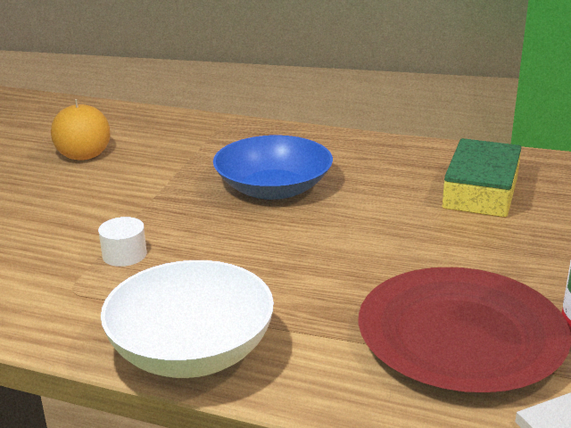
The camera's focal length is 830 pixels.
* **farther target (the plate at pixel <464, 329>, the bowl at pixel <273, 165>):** The bowl.
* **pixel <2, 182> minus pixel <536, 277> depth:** 19.3 centimeters.
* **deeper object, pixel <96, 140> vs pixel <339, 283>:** Pixel <96, 140>.
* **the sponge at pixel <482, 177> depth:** 86.1 centimeters.
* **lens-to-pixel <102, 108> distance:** 115.7 centimeters.
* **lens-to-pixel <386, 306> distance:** 71.1 centimeters.
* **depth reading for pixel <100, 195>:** 92.6 centimeters.
